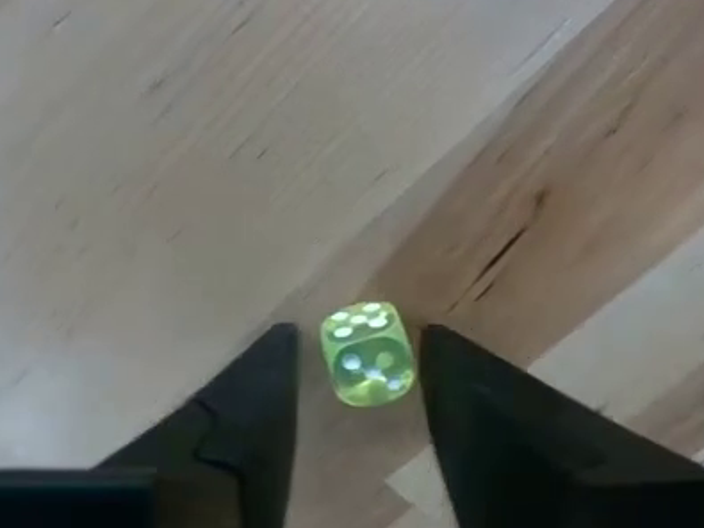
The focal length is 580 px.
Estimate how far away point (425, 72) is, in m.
0.096
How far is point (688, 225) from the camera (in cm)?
10.9
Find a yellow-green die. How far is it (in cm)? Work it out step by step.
Pixel: (366, 355)
Endpoints: (354, 306), (383, 403)
Size in the image = √((383 − 354)² + (403 − 306)²) = 101 px
Physical size ≈ 1.8 cm
Distance from the camera = focal length × physical size ÷ size in the image = 580 × 1.8 ÷ 101 = 10.3 cm
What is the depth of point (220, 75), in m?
0.094
